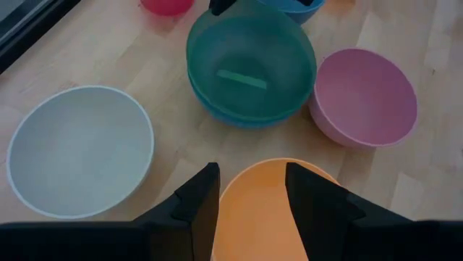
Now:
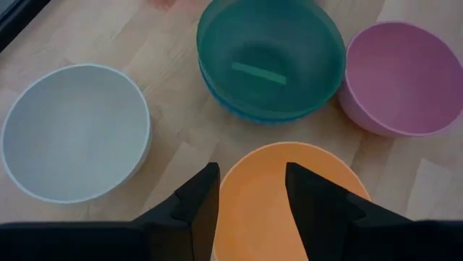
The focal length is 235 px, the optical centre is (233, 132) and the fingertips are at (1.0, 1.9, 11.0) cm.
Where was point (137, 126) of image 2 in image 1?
[137, 143]
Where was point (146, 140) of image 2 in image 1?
[151, 156]
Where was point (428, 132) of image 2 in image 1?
[388, 142]
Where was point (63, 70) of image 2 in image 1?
[69, 91]
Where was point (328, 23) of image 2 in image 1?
[302, 40]
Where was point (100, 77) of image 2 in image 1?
[105, 98]
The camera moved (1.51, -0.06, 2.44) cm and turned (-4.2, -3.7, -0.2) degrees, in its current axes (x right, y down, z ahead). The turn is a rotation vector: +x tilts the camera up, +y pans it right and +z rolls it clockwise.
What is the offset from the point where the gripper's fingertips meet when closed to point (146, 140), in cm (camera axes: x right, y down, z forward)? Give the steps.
Match in image 1: (151, 156)
Lens distortion: small
With the camera's turn undone = (151, 156) rotated by (4.2, 3.7, 0.2) degrees = (168, 138)
Disparity in x = 168 − 146 = 22 px
Pixels from centre = 168 − 233 = -65 px
Depth = (focal length × move right − pixels from centre × move ahead) / disparity = (235 × 1.51 − (-65) × 2.44) / 22 = (354.85 − (-158.6)) / 22 = 513.45 / 22 = 23.3 cm
Right of the camera = (x − centre x) × depth / focal length = (146 − 233) × 23.3 / 235 = -8.6 cm
Down from the camera = (y − centre y) × depth / focal length = (140 − 132) × 23.3 / 235 = 0.8 cm
From the fingertips = (right, down, depth) − fingertips = (-8.6, 0.8, 23.3) − (1.0, 1.9, 11.0) = (-9.6, -1.1, 12.3) cm
Between the fingers? no
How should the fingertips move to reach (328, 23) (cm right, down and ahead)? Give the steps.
Match in image 1: (302, 40)
Lens distortion: small
With the camera's turn undone = (302, 40) rotated by (4.2, 3.7, 0.2) degrees = (322, 17)
Disparity in x = 322 − 328 = -6 px, too small to triangulate
Estimated depth ≈ 28.3 cm
Right of the camera ≈ 11.6 cm
Down from the camera ≈ -13.3 cm
From the fingertips = (right, down, depth) − fingertips = (11.6, -13.3, 28.3) − (1.0, 1.9, 11.0) = (10.6, -15.2, 17.3) cm
Between the fingers? no
